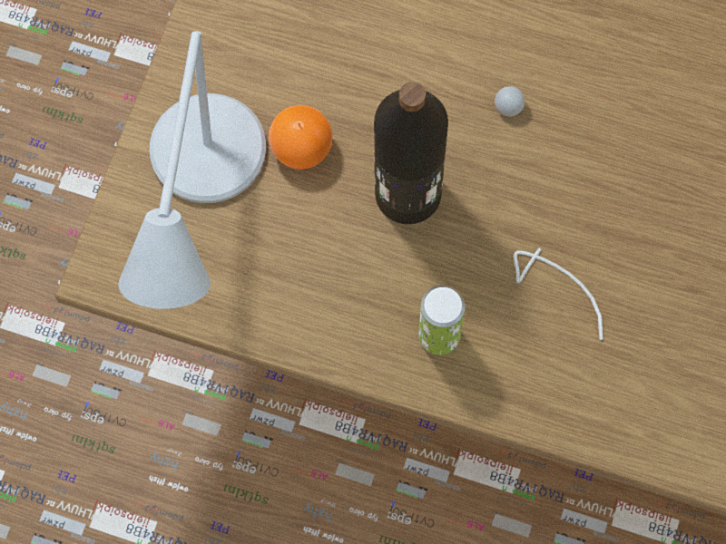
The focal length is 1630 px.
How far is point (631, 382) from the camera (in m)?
2.063
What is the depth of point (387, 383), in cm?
206.6
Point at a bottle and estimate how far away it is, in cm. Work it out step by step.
Location: (409, 153)
Endpoints: (374, 153), (445, 153)
Size in the image = 445 - 374 = 71 px
Physical size ≈ 8.6 cm
Distance from the camera = focal length * physical size / size in the image = 1630 * 8.6 / 71 = 197.4 cm
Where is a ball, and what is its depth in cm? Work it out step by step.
Location: (509, 101)
Endpoints: (495, 101), (524, 101)
Size in the image = 524 - 495 = 29 px
Physical size ≈ 3.8 cm
Distance from the camera = focal length * physical size / size in the image = 1630 * 3.8 / 29 = 213.6 cm
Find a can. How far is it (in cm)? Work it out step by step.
Location: (441, 319)
Endpoints: (420, 317), (462, 322)
Size in the image = sqrt((462 - 420)^2 + (322 - 317)^2) = 42 px
Physical size ≈ 5.0 cm
Distance from the camera = focal length * physical size / size in the image = 1630 * 5.0 / 42 = 194.0 cm
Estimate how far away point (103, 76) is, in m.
2.931
